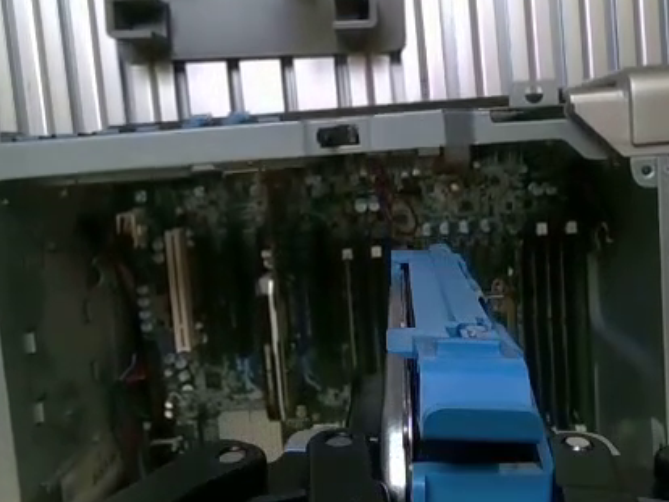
Of the motherboard at x=277, y=280 and pixel x=647, y=496, which lies nearer to the camera? Tell me briefly.
Answer: pixel x=647, y=496
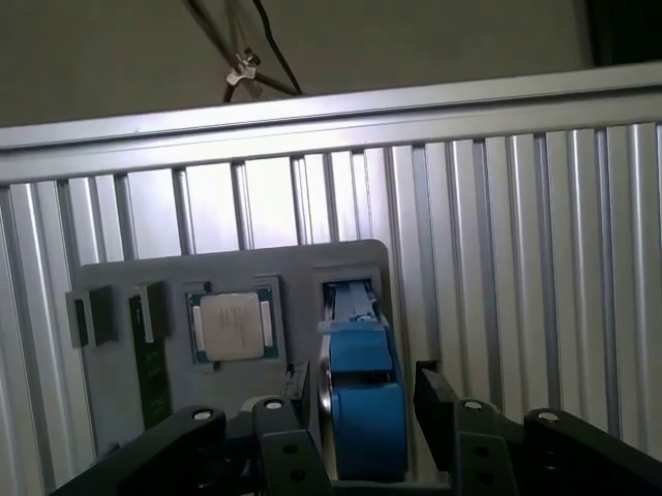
Of the chip at x=232, y=323 and the blue-edged disk at x=363, y=398, which lies nearer to the camera? Tell me briefly.
Answer: the blue-edged disk
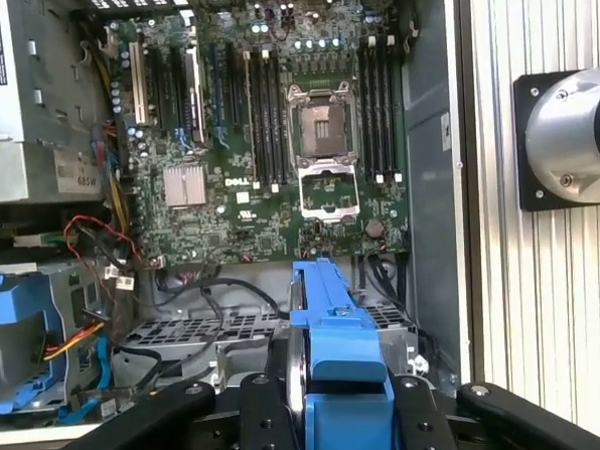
Of pixel x=315, y=444 and pixel x=174, y=119, which lies nearer to the camera? Tell me briefly.
Answer: pixel x=315, y=444
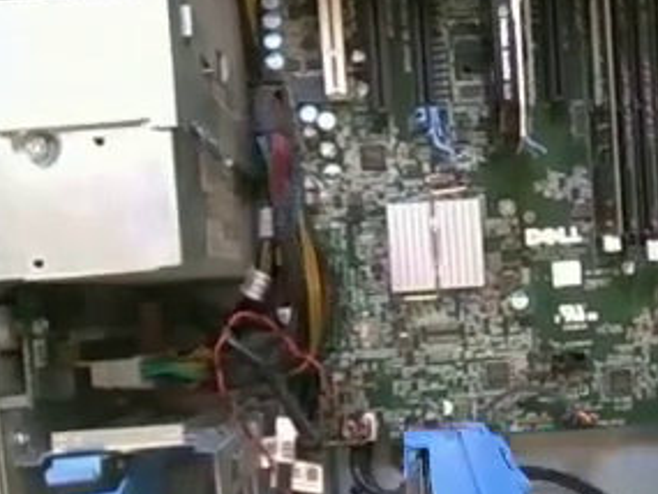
Of pixel x=543, y=19 and pixel x=58, y=98, which lies nearer to the camera? Tell me briefly.
Answer: pixel x=58, y=98
